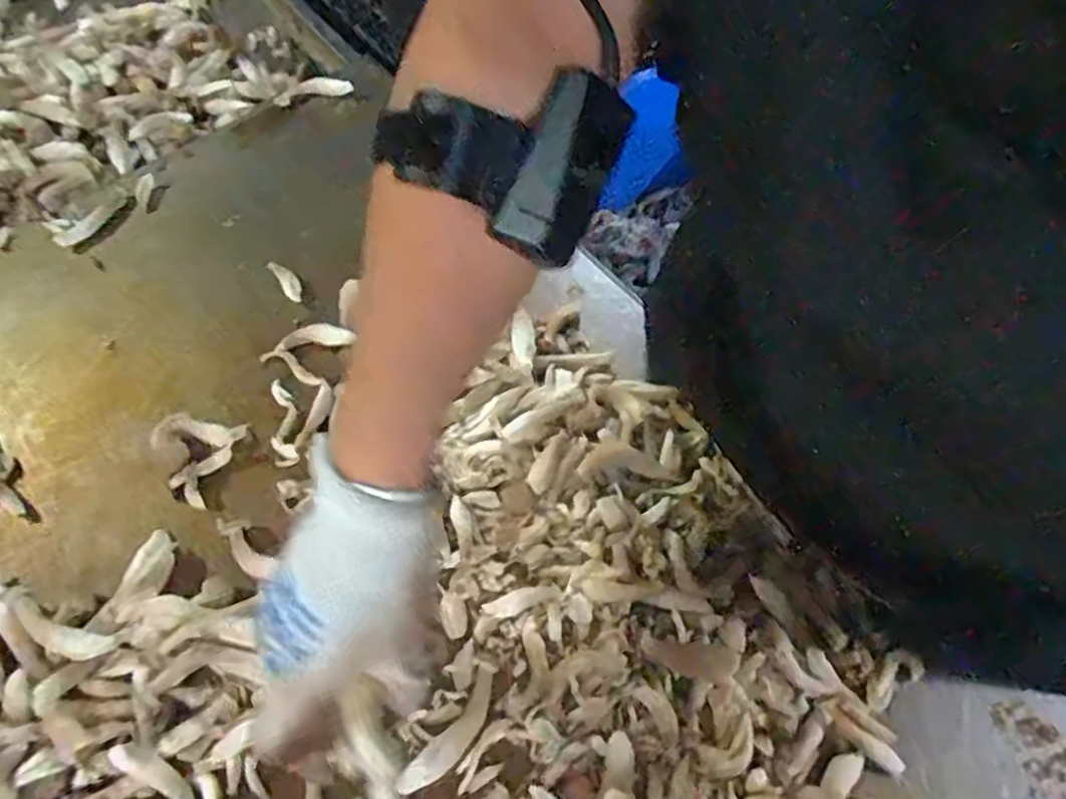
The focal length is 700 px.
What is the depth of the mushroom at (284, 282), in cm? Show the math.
Edges: (273, 261), (300, 303)
Real size ~ 3.9 cm
Size in pixels = sqrt((300 - 273)**2 + (303 - 261)**2) = 50 px
Distance = focal length * real size / size in pixels = 700 * 3.9 / 50 = 54.6 cm
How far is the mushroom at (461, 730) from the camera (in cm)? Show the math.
Edges: (495, 668), (406, 795)
Real size ~ 8.7 cm
Size in pixels = sqrt((495 - 406)**2 + (795 - 668)**2) = 155 px
Distance = focal length * real size / size in pixels = 700 * 8.7 / 155 = 39.3 cm
